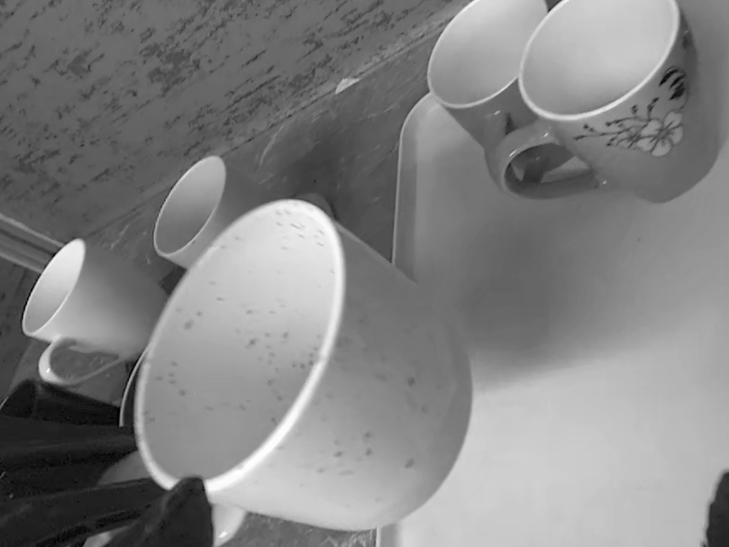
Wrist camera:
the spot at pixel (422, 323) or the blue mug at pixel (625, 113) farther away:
The blue mug at pixel (625, 113).
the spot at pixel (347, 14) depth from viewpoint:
57.5 centimeters.
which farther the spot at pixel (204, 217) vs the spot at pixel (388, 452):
The spot at pixel (204, 217).
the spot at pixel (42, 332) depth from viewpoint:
55.4 centimeters.
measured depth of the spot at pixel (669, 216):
31.9 centimeters.
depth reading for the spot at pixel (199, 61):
64.4 centimeters.
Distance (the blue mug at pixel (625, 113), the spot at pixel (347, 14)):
39.2 centimeters.
